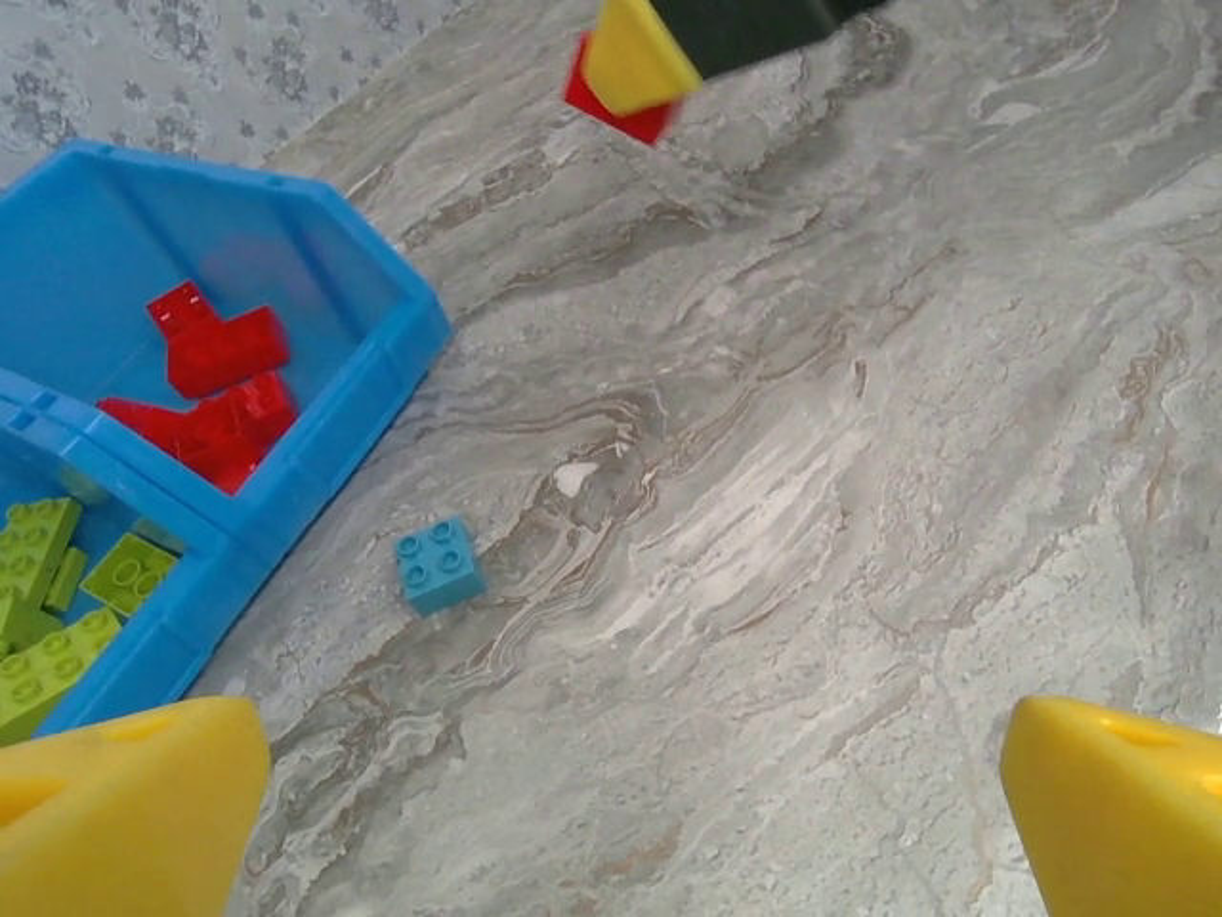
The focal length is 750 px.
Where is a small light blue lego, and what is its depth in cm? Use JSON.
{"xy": [440, 564], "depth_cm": 32.3}
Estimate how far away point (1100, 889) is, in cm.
7.5
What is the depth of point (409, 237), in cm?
50.2
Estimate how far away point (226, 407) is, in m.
0.380
